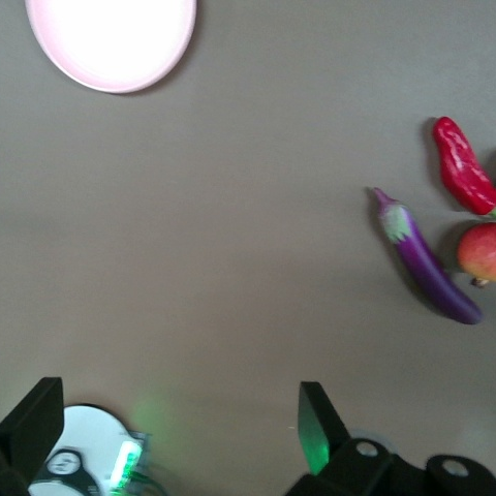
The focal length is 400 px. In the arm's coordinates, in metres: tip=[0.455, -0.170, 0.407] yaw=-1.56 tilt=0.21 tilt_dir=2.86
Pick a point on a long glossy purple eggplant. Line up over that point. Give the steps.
Long glossy purple eggplant: at (397, 221)
Going straight down, the gripper lands at: (217, 211)
Gap right in the image ≈ 0.235 m
Gap up in the image ≈ -0.010 m
Image right, in the arm's axes = (cos(yaw), sin(yaw)) = (cos(-1.56), sin(-1.56)) = (0.011, -1.000)
Image up, in the arm's axes = (-sin(yaw), cos(yaw)) = (1.000, 0.011)
Move = gap right × image right + gap up × image up = 0.235 × (0.011, -1.000) + (-0.010) × (1.000, 0.011) = (-0.007, -0.235) m
Goal = tip + move = (0.455, -0.170) + (-0.007, -0.235) = (0.448, -0.405) m
Distance to move = √((-0.007)² + (-0.235)²) = 0.235 m
Lined up before moving (within 0.02 m)? 0.235 ≥ 0.02, so no
